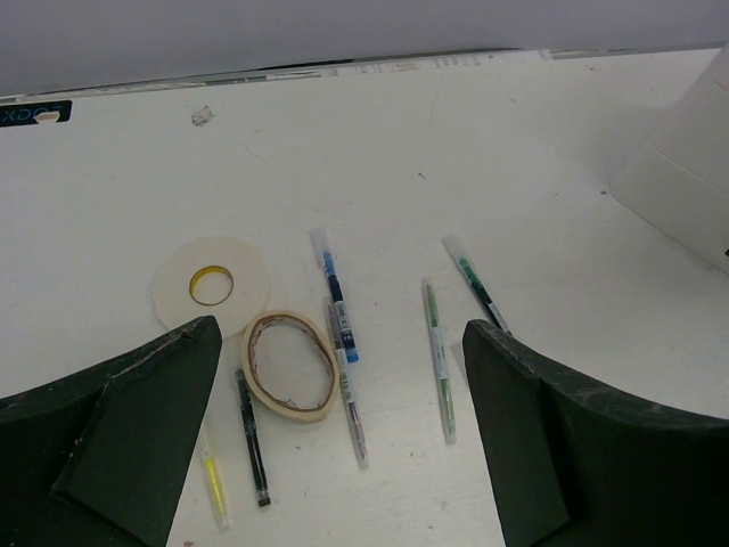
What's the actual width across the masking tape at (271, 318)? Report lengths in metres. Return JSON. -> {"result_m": 0.101}
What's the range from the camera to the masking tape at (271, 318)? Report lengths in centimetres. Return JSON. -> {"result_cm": 40.8}
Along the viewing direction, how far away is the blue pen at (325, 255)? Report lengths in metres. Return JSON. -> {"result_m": 0.443}
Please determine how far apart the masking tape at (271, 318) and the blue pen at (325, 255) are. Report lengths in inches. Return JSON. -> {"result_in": 3.3}
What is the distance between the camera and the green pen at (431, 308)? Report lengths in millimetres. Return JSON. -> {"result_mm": 426}
